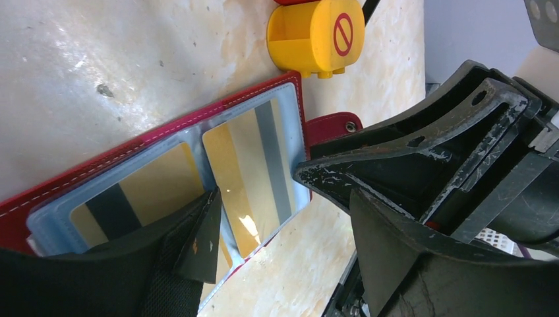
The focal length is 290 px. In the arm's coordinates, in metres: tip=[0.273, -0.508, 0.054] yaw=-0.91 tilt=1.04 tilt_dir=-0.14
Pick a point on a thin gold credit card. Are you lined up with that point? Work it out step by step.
Thin gold credit card: pixel (245, 146)
Spot straight below the gripper: (249, 185)
Gap right in the picture: about -0.003 m
Gap up in the picture: about 0.024 m
Picture right, in the arm's axes = (cos(yaw), sin(yaw)) = (cos(-0.91), sin(-0.91)) = (0.614, -0.790)
Picture up, in the arm's axes = (-sin(yaw), cos(yaw)) = (0.790, 0.614)
Move = gap right * picture right + gap up * picture up = -0.003 * (0.614, -0.790) + 0.024 * (0.790, 0.614) = (0.017, 0.017) m
Target = tip + move = (0.273, -0.508) + (0.017, 0.017) = (0.290, -0.491) m
Distance to move = sqrt(0.017^2 + 0.017^2) = 0.024 m
Lined up (within 0.02 m)? 0.024 >= 0.02, so no
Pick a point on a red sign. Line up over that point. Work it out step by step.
Red sign: pixel (340, 32)
Spot straight below the gripper: (249, 185)
Gap right in the picture: about 0.050 m
Gap up in the picture: about 0.088 m
Picture right, in the arm's axes = (cos(yaw), sin(yaw)) = (cos(-0.91), sin(-0.91)) = (0.614, -0.790)
Picture up, in the arm's axes = (-sin(yaw), cos(yaw)) = (0.790, 0.614)
Move = gap right * picture right + gap up * picture up = 0.050 * (0.614, -0.790) + 0.088 * (0.790, 0.614) = (0.100, 0.015) m
Target = tip + move = (0.273, -0.508) + (0.100, 0.015) = (0.373, -0.493) m
Distance to move = sqrt(0.100^2 + 0.015^2) = 0.101 m
Lined up before moving (within 0.02 m)? 0.101 >= 0.02, so no
